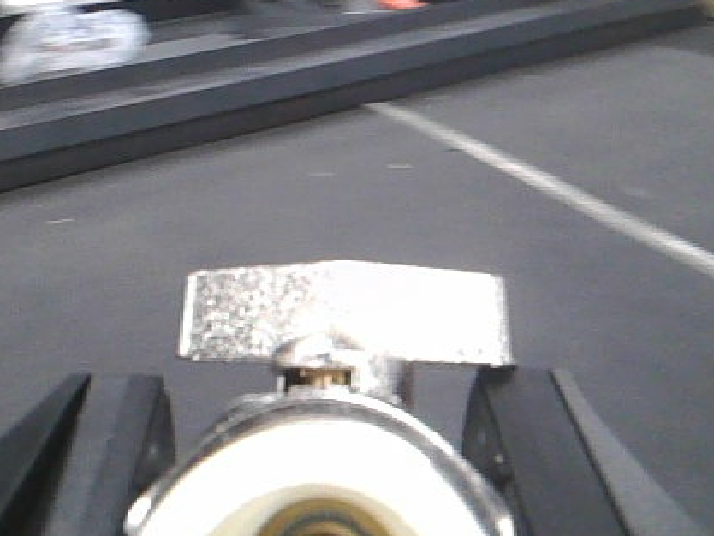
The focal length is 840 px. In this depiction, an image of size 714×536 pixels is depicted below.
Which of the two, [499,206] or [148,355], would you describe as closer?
[148,355]

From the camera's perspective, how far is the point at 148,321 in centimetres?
72.6

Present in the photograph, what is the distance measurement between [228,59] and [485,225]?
0.583 metres

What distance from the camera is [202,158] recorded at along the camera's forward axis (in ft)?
3.358

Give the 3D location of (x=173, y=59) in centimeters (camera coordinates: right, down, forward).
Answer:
(-27.2, -30.9, 121.9)

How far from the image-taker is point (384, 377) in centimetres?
13.8

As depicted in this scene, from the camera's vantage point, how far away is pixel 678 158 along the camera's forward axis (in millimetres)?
1040

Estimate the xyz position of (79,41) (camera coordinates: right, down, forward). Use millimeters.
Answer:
(-541, -439, 1589)

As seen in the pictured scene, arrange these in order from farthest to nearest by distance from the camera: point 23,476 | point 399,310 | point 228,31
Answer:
point 228,31 → point 399,310 → point 23,476

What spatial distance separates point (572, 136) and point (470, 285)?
0.986 metres

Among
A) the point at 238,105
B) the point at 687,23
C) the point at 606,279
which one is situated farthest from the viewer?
the point at 687,23

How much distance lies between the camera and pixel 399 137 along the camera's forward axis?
3.562 feet

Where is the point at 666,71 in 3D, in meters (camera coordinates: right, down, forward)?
(0.485, -0.310, 1.342)

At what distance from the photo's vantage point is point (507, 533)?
0.325 feet

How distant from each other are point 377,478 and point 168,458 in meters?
0.031

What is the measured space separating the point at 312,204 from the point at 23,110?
0.471m

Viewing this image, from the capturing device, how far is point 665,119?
1153mm

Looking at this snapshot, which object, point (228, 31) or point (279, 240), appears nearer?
point (279, 240)

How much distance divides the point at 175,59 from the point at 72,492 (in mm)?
1195

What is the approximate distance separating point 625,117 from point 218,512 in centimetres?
114.7

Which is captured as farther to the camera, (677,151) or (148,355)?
(677,151)

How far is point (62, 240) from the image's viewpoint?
84.2cm

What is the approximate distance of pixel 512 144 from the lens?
3.517 ft
